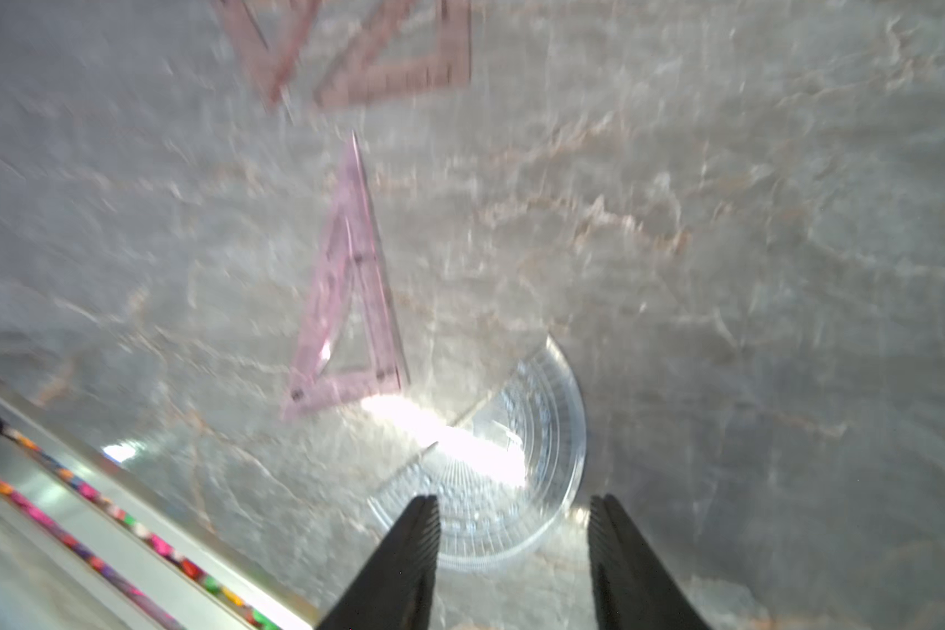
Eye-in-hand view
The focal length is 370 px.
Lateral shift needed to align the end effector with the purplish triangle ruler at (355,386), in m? 0.070 meters to the left
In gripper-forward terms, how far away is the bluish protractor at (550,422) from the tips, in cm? 5.1 centimeters
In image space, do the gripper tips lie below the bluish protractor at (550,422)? yes
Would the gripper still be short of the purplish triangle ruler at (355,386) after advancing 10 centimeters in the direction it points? no
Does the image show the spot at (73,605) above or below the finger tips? below
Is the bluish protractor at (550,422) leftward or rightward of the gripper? right
